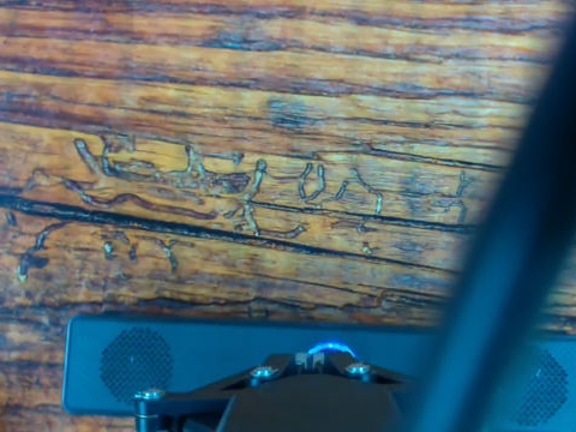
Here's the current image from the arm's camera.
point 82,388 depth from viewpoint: 322 millimetres.
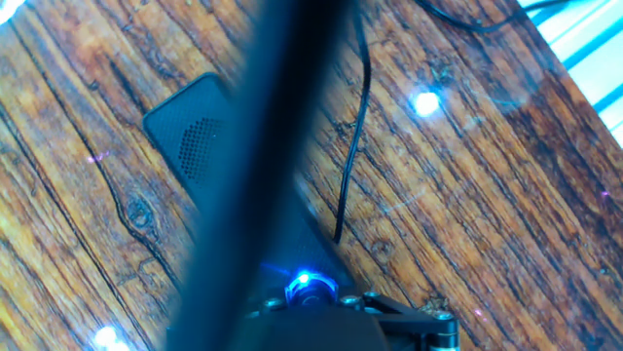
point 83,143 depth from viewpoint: 333 millimetres.
